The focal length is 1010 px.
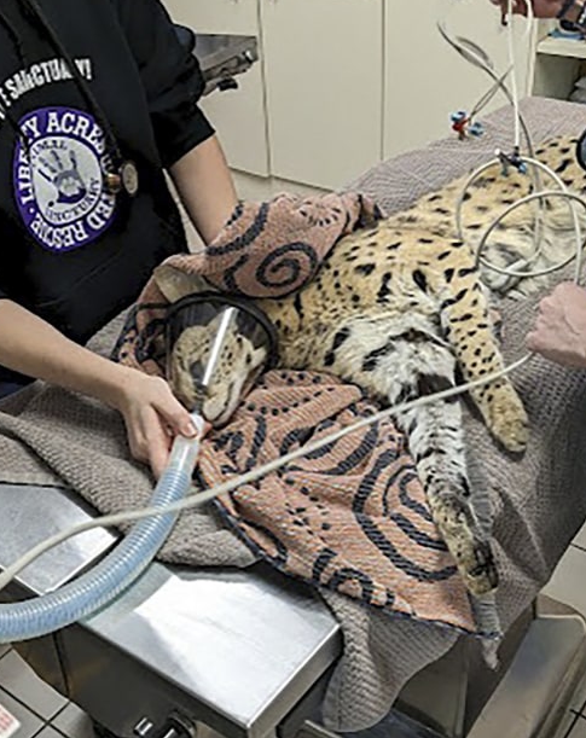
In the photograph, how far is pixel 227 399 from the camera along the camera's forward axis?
1.25 metres

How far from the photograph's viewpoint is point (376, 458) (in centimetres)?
120

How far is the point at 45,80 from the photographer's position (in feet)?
4.43

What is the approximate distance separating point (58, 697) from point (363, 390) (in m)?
1.11

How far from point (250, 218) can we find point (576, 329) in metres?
0.44

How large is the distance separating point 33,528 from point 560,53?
2.29 meters

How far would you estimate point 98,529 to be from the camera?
113cm

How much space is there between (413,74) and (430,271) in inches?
74.9

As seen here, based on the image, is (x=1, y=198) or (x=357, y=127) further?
(x=357, y=127)

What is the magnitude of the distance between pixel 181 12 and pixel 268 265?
99.5 inches

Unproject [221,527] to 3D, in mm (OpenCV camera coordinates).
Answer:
(-79, 174, 1118)

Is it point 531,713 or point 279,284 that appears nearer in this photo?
point 279,284

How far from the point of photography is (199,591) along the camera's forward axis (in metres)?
1.06

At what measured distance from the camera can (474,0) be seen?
2.88 metres

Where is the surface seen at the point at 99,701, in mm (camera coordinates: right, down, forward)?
(-225, 386, 1182)

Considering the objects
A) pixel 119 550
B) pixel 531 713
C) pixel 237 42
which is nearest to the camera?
pixel 119 550

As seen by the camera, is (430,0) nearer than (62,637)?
No

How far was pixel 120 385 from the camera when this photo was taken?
1194mm

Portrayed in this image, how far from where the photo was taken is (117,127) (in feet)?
4.72

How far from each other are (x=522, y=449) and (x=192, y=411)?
1.30ft

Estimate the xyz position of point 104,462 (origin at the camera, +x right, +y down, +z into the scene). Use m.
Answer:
(-0.22, 0.11, 1.18)

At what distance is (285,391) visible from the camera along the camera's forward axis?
4.25 feet

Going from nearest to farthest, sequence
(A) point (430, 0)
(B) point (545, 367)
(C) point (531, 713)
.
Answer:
(B) point (545, 367) → (C) point (531, 713) → (A) point (430, 0)
